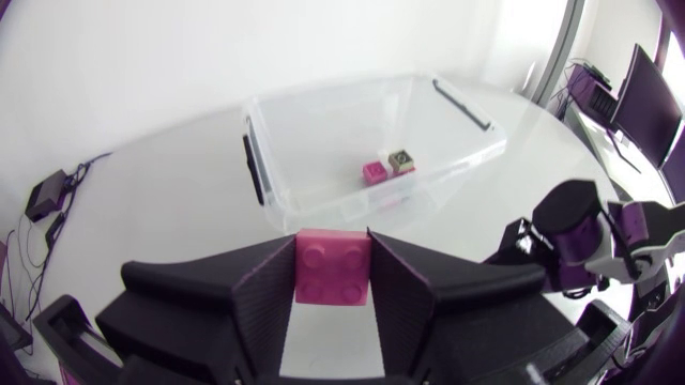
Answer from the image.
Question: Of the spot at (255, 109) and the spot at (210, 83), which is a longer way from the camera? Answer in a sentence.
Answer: Of the pair the spot at (255, 109) and the spot at (210, 83), the one farther out is the spot at (210, 83).

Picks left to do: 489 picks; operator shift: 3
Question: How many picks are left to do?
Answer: 489 picks

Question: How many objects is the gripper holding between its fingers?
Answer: One

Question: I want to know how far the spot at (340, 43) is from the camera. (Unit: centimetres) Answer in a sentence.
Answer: The z-distance from the camera to the spot at (340, 43) is 54.2 cm.

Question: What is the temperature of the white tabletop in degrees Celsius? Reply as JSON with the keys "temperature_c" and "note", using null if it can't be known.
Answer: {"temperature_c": null, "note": "The photo can't show the temperature of the tabletop."}

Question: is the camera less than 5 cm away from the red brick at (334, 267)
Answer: no

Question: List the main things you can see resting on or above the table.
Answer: Clear plastic bin, toy bricks, black gripper, black and purple robot arm, cables

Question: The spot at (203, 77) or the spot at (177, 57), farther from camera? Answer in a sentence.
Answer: Checking the spot at (203, 77) against the spot at (177, 57), the farther from the camera turns out to be the spot at (203, 77).

